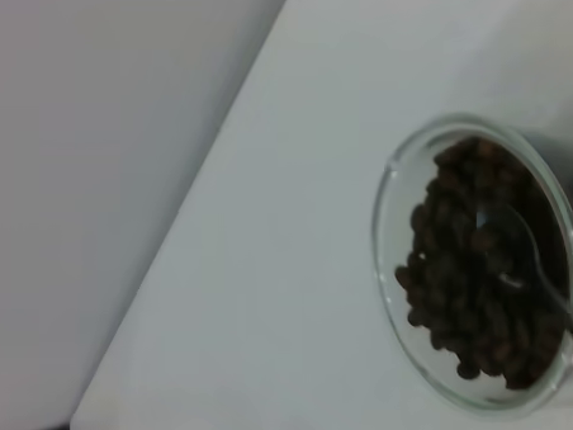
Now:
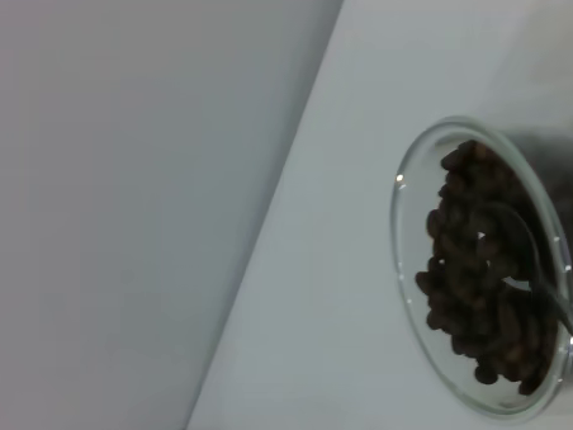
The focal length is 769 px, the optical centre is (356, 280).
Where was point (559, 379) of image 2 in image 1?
[560, 380]
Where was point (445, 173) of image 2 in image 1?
[436, 167]
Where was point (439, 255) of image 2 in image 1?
[419, 249]
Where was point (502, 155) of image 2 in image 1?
[516, 153]
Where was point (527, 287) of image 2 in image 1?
[521, 284]
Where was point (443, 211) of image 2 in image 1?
[428, 205]
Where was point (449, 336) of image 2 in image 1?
[428, 332]
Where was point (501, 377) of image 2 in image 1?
[482, 372]
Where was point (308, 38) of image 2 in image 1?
[251, 16]
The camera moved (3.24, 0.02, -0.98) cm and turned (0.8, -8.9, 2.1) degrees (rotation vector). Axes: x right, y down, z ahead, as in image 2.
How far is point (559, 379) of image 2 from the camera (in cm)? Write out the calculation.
In image 1: (560, 380)
Lens distortion: small
Corrected for the turn = (560, 380) rotated by (-0.8, 8.9, -2.1) degrees = (699, 387)
Disparity in x = 699 − 559 = 140 px
Pixels from centre = 699 − 356 = 343 px
Depth = (focal length × move right − pixels from centre × move ahead) ÷ disparity = (769 × 3.24 − 343 × (-0.98)) ÷ 140 = (2491.56 − (-336.14)) ÷ 140 = 2827.7 ÷ 140 = 20.2 cm
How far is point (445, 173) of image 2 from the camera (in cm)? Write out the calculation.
In image 1: (436, 167)
Lens distortion: small
Corrected for the turn = (436, 167) rotated by (-0.8, 8.9, -2.1) degrees = (555, 170)
Disparity in x = 555 − 445 = 110 px
Pixels from centre = 555 − 356 = 199 px
Depth = (focal length × move right − pixels from centre × move ahead) ÷ disparity = (769 × 3.24 − 199 × (-0.98)) ÷ 110 = (2491.56 − (-195.02)) ÷ 110 = 2686.58 ÷ 110 = 24.4 cm
